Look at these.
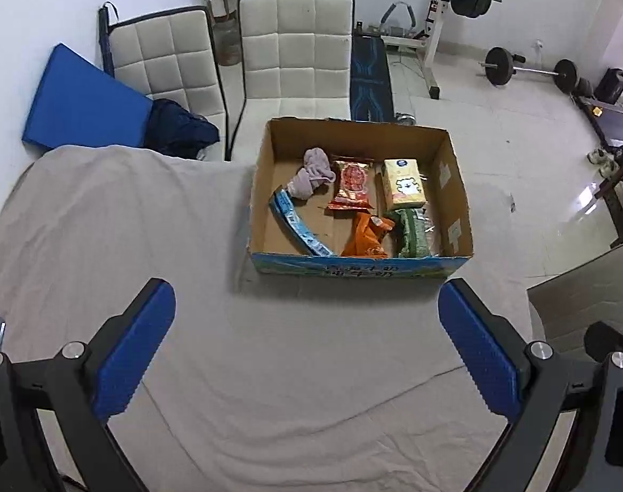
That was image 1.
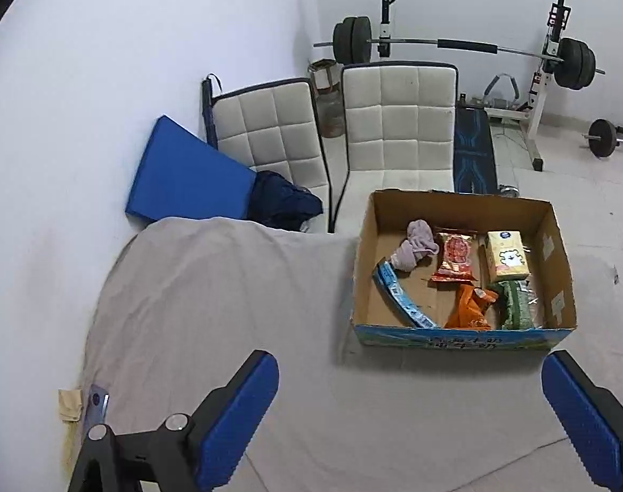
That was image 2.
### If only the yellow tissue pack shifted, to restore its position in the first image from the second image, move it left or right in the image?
left

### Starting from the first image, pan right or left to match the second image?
left

